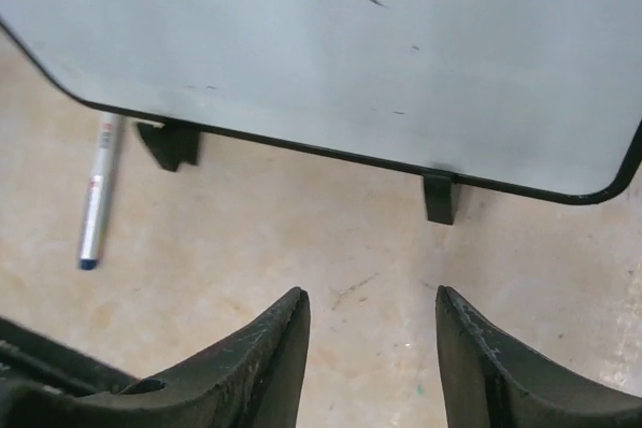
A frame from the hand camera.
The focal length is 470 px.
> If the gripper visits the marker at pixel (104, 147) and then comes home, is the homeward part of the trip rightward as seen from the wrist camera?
yes
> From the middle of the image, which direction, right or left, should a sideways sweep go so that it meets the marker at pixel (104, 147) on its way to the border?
left
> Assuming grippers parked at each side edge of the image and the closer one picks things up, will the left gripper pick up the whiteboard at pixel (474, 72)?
no
